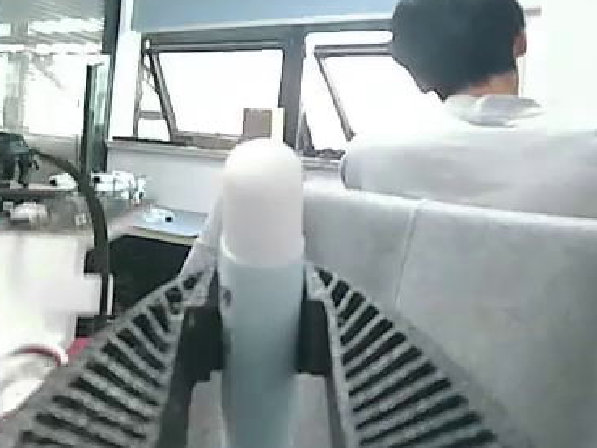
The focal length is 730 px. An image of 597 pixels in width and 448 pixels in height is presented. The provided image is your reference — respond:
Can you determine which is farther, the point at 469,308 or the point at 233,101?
the point at 233,101

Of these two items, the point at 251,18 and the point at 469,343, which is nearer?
the point at 469,343

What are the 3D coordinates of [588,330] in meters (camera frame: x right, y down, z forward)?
(0.249, 0.091, 0.644)

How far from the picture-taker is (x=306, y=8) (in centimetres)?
266.4

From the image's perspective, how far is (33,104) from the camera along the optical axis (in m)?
3.188

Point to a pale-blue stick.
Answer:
(261, 387)

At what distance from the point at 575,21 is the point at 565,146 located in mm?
1485

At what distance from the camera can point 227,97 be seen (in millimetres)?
2890

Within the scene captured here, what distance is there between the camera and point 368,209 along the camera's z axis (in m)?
0.691

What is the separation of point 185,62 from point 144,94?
0.275 meters

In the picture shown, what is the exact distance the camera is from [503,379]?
0.670 metres

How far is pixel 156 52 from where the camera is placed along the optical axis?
3.130 m

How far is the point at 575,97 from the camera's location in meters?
2.123

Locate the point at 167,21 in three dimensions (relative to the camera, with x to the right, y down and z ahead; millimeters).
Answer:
(-565, -869, 3095)

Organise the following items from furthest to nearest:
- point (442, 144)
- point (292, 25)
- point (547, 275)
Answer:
point (292, 25)
point (442, 144)
point (547, 275)

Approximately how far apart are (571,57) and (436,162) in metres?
1.484

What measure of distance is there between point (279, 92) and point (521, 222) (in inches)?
83.55

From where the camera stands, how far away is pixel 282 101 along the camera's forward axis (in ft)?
8.776
